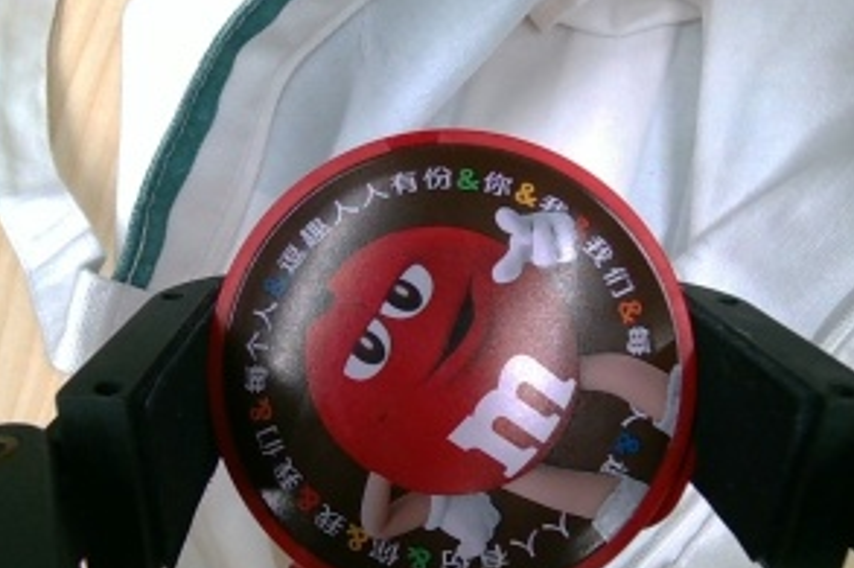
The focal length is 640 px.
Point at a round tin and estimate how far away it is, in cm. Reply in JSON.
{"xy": [453, 359], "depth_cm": 7.4}
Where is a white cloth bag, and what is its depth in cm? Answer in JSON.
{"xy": [782, 103], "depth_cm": 19.8}
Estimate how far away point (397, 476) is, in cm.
7.4
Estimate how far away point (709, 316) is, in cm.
8.0
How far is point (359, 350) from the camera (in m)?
0.07
